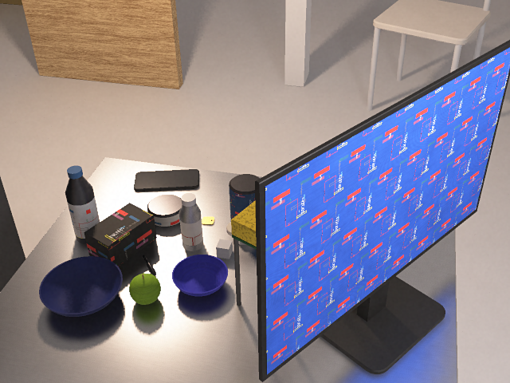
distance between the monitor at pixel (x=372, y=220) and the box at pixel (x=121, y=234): 1.8 ft
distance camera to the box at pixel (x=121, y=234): 4.3 ft
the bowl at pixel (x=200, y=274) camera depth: 4.2 ft
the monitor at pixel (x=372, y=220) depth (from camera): 3.3 ft
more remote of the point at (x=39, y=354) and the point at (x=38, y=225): the point at (x=38, y=225)
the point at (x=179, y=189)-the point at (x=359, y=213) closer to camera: the point at (x=359, y=213)
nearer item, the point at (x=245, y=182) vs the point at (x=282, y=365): the point at (x=282, y=365)
